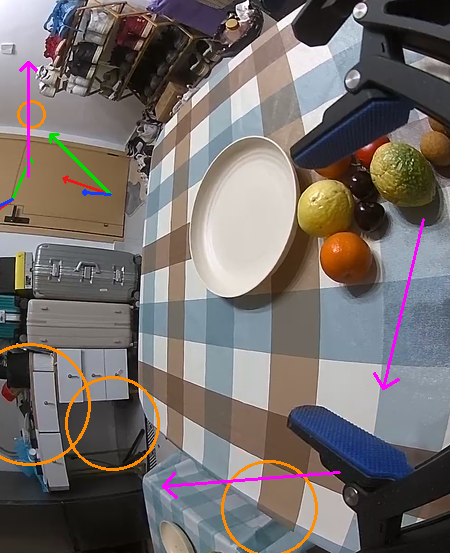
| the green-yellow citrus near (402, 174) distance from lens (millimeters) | 158 |
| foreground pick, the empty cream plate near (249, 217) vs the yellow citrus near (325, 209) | yellow citrus |
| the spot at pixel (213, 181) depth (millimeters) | 398 |
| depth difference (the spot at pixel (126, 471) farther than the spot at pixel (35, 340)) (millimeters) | 290 |
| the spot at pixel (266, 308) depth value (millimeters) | 315 |
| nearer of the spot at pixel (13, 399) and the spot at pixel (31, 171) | spot at pixel (13, 399) |
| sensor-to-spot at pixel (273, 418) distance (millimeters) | 284 |
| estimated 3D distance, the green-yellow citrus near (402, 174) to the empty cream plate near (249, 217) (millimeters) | 210 |
